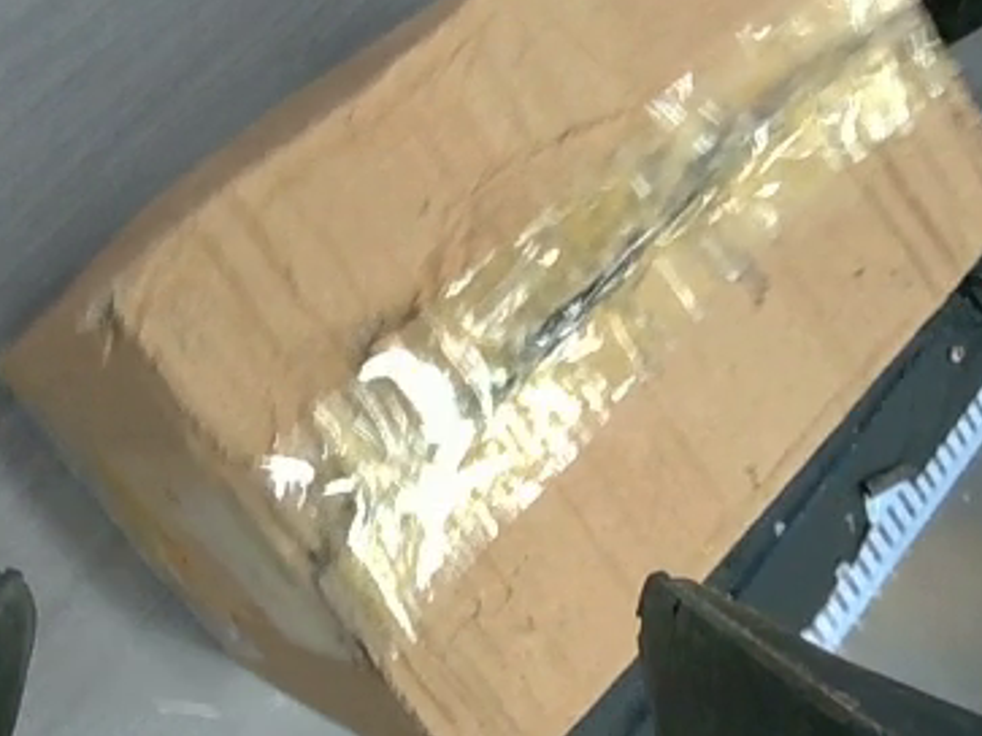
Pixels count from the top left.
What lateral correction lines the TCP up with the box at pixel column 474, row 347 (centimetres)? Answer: 3.1 centimetres to the right
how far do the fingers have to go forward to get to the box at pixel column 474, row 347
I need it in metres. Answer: Approx. 0.093 metres
